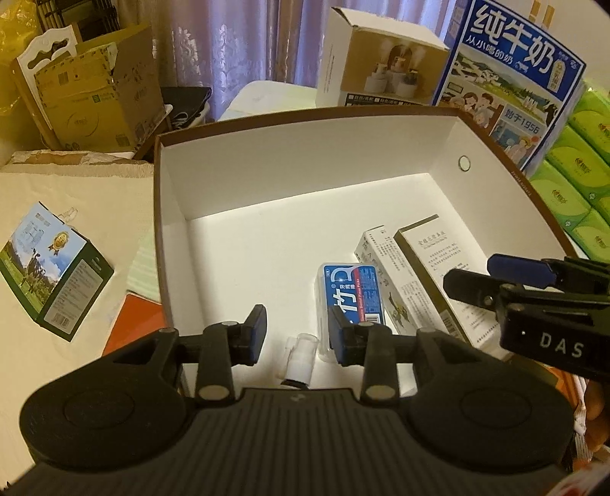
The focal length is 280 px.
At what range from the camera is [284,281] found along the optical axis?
0.889 feet

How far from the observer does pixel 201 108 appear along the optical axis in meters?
1.228

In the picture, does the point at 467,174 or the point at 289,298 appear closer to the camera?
the point at 289,298

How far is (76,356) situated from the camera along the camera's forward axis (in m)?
0.420

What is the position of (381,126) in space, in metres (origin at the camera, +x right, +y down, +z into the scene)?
(0.088, -0.121, 0.273)

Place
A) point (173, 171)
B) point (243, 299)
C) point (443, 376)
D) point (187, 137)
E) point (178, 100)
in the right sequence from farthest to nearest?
point (178, 100) → point (243, 299) → point (173, 171) → point (187, 137) → point (443, 376)

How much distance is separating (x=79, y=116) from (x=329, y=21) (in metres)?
0.885

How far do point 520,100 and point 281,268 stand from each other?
0.452m

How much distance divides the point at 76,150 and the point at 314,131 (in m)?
1.047

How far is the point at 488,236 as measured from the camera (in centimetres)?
29.8

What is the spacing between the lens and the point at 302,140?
25.8 cm

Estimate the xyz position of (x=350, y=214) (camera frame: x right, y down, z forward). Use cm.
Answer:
(6.0, -3.1, 32.1)

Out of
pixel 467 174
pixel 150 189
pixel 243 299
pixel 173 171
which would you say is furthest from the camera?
pixel 150 189

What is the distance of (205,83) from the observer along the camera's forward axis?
52.60 inches

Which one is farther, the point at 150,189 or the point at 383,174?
the point at 150,189

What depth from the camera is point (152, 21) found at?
986 millimetres

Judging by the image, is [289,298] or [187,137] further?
[289,298]

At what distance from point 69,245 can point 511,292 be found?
63.9cm

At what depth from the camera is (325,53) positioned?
35.4 cm

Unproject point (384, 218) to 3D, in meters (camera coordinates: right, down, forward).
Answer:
(0.101, -0.027, 0.323)

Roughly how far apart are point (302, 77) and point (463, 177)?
118.0cm

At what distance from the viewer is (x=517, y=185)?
238mm

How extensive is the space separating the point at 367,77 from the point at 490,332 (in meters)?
0.312
